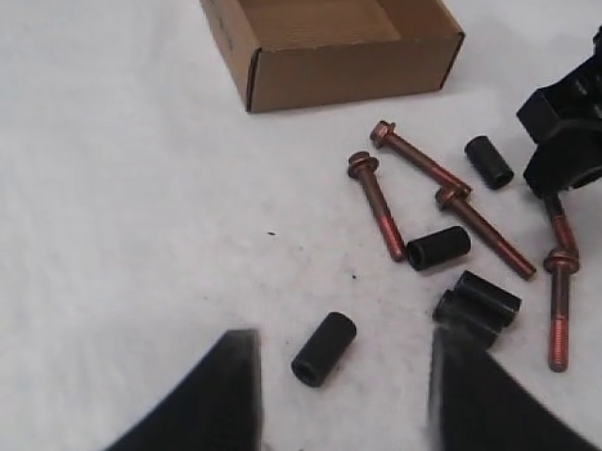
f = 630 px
<question>So how long's the lone sleeve at pixel (323, 348)?</question>
<answer>close to 3.8 centimeters</answer>
<question>Do you know how wide the lone sleeve at pixel (323, 348) is?</question>
<answer>I'd put it at 1.8 centimeters.</answer>
